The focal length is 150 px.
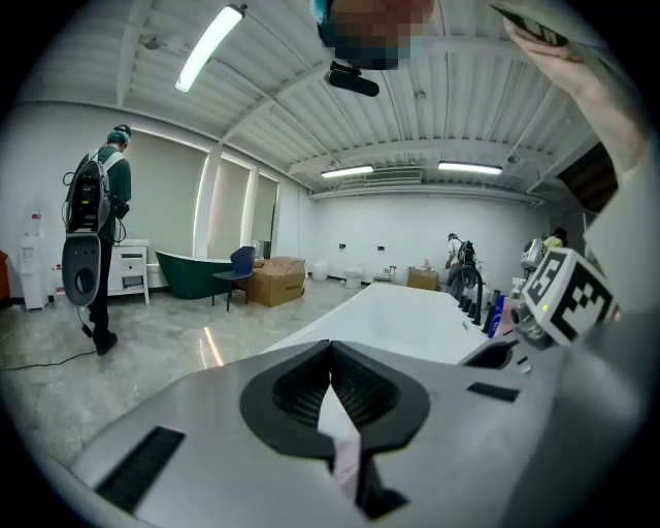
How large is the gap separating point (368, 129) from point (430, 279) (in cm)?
303.3

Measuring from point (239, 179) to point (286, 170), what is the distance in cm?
117.1

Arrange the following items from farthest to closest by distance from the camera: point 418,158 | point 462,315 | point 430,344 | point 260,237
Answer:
point 260,237 > point 418,158 > point 430,344 > point 462,315

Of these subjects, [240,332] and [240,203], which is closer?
[240,332]

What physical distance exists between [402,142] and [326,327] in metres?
3.175

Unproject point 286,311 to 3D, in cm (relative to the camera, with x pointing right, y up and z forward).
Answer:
(-58.2, -67.0, 205.1)

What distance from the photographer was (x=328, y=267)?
182.72 inches

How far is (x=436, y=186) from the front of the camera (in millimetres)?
3006

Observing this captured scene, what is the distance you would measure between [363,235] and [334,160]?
221.3cm

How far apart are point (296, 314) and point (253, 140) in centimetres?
338.7

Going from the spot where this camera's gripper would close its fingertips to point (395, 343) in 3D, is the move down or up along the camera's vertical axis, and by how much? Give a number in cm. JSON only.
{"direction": "down", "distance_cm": 65.1}

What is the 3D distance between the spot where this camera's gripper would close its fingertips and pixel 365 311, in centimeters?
107.2

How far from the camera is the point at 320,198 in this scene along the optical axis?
16.515ft

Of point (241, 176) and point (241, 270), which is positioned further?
point (241, 176)

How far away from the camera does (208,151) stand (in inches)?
84.50

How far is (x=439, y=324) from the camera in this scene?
1000mm

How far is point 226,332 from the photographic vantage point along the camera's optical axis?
131.2 centimetres

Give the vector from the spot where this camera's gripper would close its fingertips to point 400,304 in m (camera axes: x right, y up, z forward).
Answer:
(0.657, -0.329, 1.227)

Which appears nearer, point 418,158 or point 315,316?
point 315,316

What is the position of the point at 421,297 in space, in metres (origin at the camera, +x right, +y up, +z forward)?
(0.811, -0.299, 1.229)

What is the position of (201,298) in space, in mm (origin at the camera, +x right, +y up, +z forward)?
(-1936, -539, 1966)

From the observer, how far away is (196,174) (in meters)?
2.137

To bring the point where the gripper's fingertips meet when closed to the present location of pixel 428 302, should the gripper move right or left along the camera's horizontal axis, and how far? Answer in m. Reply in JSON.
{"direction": "right", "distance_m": 0.846}

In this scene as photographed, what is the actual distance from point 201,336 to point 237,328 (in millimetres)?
375

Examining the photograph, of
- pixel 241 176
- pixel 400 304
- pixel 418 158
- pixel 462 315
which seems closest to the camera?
pixel 462 315

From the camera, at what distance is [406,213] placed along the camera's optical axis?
3.755m

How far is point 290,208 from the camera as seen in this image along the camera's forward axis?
4277 millimetres
